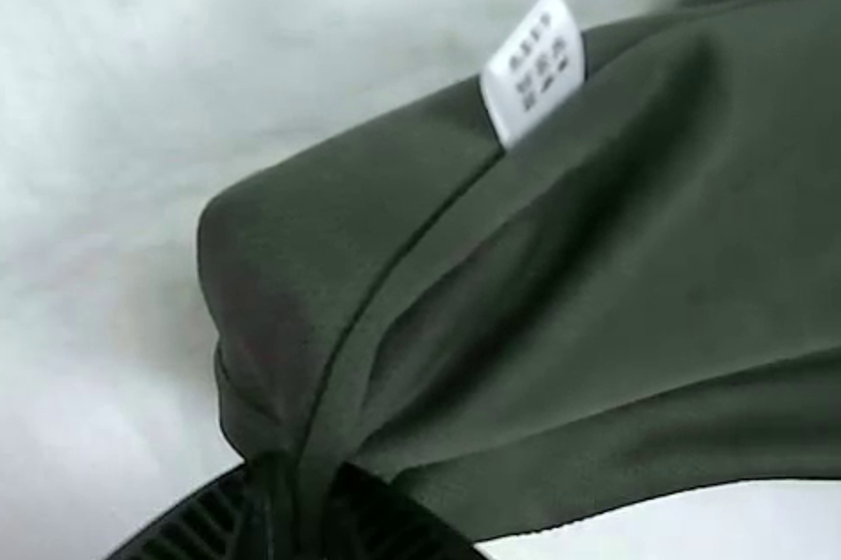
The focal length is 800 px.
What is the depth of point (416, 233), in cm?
13.6
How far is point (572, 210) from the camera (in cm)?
14.7
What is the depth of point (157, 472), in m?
0.185
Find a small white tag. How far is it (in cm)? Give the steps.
Position in the image: (533, 70)
Edges: (488, 107), (578, 26)
Size in pixels = √((578 - 488)² + (107 - 26)²) = 121 px
Real size ≈ 1.9 cm
Depth = focal length · real size / size in pixels = 800 · 1.9 / 121 = 12.6 cm
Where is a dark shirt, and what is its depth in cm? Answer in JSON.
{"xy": [630, 295], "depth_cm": 15.4}
